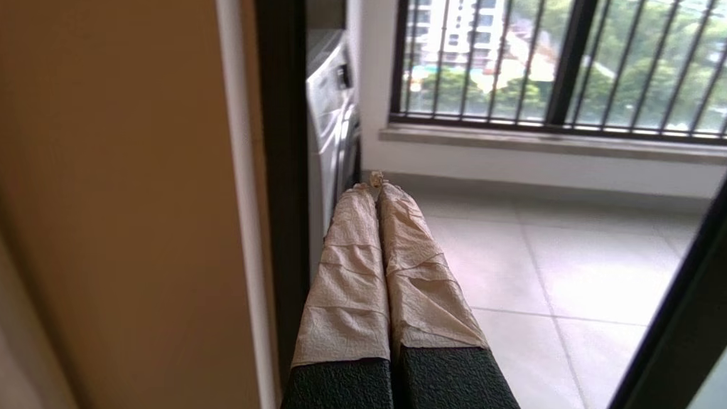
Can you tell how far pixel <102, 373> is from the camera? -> Maybe 25.9in.
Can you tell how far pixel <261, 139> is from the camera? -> Maybe 20.7in.
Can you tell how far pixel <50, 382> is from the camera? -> Maybe 22.8in.
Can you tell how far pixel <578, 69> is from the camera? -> Maybe 86.5in.
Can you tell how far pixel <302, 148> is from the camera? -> Maybe 21.6in.
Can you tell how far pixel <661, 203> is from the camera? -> Maybe 93.4in.
